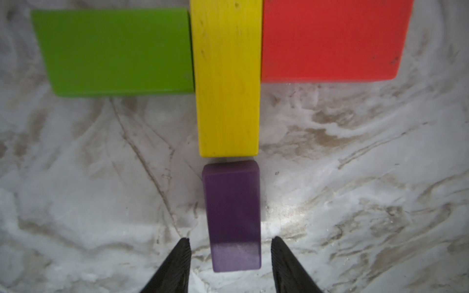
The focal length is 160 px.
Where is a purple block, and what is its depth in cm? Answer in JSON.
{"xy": [232, 215], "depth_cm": 8.8}
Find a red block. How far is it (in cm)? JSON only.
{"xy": [329, 41], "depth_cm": 6.8}
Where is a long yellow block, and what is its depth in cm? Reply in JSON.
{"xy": [227, 76], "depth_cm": 7.0}
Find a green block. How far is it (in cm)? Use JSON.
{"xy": [114, 52], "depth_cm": 6.7}
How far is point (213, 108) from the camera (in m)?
0.07
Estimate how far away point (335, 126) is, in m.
0.09
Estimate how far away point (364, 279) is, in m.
0.12
